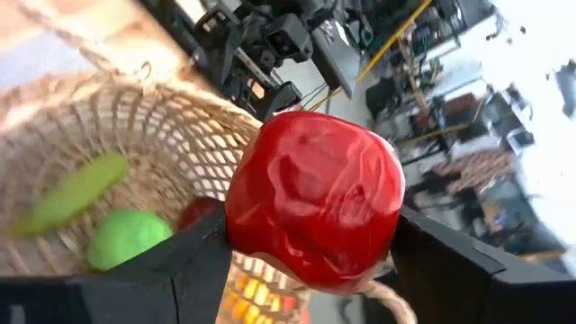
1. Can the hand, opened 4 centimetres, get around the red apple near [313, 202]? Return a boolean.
false
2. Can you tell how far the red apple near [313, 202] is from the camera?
0.083 metres
